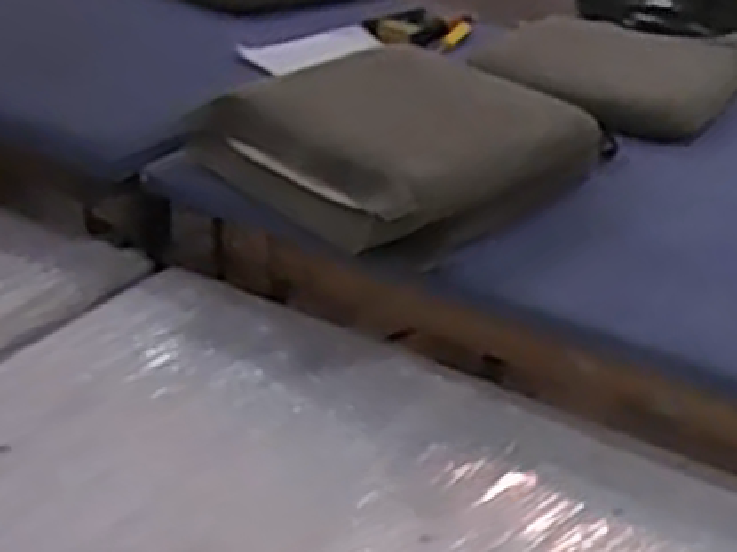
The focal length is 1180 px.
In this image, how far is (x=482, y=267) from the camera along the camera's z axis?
1.522 meters

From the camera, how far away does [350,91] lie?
5.527 ft

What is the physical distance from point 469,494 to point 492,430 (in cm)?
12.3

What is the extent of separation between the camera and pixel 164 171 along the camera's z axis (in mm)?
1821

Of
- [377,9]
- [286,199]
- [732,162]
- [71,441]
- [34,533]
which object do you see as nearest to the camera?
[34,533]

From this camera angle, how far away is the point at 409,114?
5.509 feet

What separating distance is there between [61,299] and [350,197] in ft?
1.438

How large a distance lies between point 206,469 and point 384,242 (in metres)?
0.357

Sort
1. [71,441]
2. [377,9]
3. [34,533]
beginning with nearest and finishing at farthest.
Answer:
1. [34,533]
2. [71,441]
3. [377,9]

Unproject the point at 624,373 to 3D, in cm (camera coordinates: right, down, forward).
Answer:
(32.3, 12.3, 147.2)

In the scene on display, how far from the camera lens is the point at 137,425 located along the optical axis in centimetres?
143.2

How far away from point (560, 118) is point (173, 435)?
0.716m

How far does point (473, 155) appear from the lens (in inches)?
64.22

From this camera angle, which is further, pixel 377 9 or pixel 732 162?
pixel 377 9

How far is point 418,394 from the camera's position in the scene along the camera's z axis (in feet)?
4.953

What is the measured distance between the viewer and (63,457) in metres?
1.369

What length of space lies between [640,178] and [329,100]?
0.485m

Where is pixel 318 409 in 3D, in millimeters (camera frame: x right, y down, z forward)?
(-60, 165, 1488)

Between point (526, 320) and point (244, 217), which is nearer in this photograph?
point (526, 320)

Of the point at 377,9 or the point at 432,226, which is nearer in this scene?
the point at 432,226

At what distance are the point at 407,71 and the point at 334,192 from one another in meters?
0.277

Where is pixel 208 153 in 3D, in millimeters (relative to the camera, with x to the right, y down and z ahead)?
(-225, -175, 1719)

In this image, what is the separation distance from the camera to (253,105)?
165.4 centimetres
